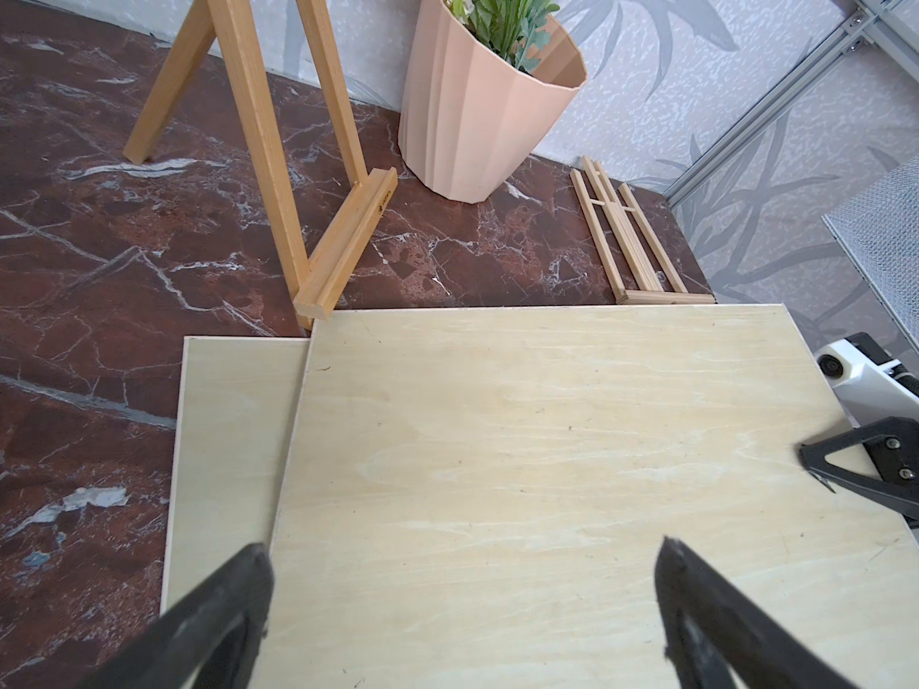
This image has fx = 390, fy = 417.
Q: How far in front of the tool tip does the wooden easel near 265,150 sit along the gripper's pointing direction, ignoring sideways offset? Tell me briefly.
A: Around 21.3 centimetres forward.
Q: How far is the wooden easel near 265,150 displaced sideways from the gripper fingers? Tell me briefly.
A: I'd say 12.7 centimetres to the left.
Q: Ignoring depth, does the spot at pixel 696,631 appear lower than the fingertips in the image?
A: Yes.
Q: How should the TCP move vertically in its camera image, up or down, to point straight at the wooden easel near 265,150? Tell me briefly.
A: Move the hand up.
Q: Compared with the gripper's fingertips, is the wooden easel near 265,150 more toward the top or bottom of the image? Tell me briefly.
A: The wooden easel near 265,150 is nearer the top of the image than the gripper's fingertips.
